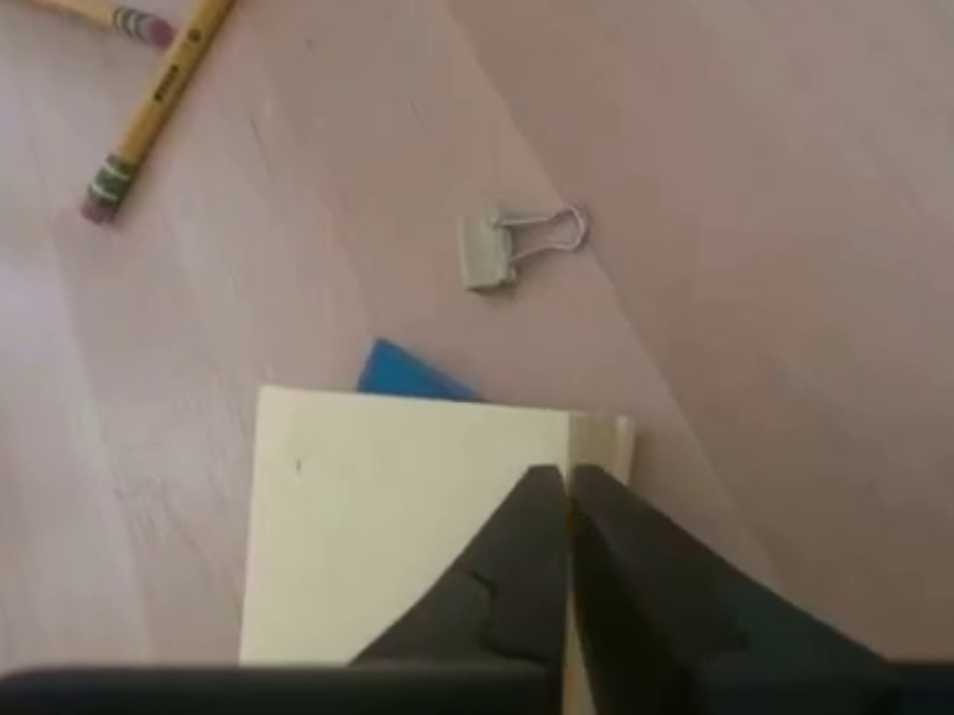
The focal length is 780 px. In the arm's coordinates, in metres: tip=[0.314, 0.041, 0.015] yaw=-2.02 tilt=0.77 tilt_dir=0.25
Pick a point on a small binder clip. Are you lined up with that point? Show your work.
Small binder clip: at (514, 242)
Where the gripper would land if it went straight down: (643, 509)
Gap right in the image ≈ -0.023 m
Gap up in the image ≈ 0.050 m
Image right, in the arm's axes = (cos(yaw), sin(yaw)) = (cos(-2.02), sin(-2.02)) = (-0.434, -0.901)
Image up, in the arm's axes = (-sin(yaw), cos(yaw)) = (0.901, -0.434)
Move = gap right × image right + gap up × image up = -0.023 × (-0.434, -0.901) + 0.050 × (0.901, -0.434) = (0.055, -0.001) m
Goal = tip + move = (0.314, 0.041) + (0.055, -0.001) = (0.369, 0.040) m
Distance to move = √(0.055² + (-0.001)²) = 0.055 m
Lined up (within 0.02 m)? 0.055 ≥ 0.02, so no
